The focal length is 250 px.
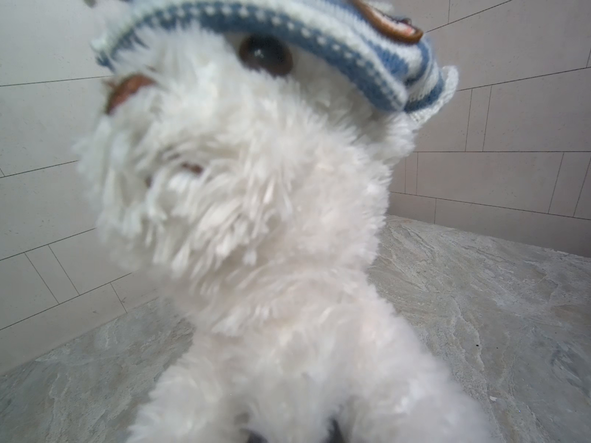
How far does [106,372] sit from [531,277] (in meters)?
0.78

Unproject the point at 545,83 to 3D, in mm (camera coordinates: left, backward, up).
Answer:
(-480, -496, 246)

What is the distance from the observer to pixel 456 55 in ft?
1.94

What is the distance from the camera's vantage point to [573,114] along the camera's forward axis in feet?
1.57

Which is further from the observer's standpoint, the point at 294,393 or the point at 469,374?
the point at 469,374

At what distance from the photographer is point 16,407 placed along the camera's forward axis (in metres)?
0.39

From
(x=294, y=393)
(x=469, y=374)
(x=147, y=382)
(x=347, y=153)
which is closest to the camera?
(x=294, y=393)

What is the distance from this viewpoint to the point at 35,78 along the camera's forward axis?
0.46 meters

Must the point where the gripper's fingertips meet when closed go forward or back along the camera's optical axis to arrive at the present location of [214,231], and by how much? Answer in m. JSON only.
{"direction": "back", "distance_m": 0.035}

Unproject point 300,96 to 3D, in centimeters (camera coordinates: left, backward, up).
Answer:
(-0.1, -7.2, 3.3)

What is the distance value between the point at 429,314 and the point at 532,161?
407mm

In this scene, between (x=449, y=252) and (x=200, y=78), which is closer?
(x=200, y=78)

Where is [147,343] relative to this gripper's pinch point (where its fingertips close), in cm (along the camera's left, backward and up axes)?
(29.0, -38.1, -16.8)

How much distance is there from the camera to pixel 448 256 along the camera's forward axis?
1.785 feet

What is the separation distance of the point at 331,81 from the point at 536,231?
0.73 meters

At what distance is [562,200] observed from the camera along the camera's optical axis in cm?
52.0

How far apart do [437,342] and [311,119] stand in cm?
41.0

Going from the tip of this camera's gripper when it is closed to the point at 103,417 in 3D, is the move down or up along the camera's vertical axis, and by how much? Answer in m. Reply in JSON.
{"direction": "down", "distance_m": 0.216}

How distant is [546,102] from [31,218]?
1.03 m

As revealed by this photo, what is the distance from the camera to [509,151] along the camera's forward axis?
1.852 ft

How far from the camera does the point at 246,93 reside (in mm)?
62

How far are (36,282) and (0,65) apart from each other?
37.5cm

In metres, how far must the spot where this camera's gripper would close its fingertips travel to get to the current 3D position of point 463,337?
0.39

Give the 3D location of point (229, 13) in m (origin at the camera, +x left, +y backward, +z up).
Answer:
(0.017, -0.065, 0.048)

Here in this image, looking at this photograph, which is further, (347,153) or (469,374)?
(469,374)

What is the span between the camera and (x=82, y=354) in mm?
476

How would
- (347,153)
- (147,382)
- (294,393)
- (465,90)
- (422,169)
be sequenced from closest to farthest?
(294,393), (347,153), (147,382), (465,90), (422,169)
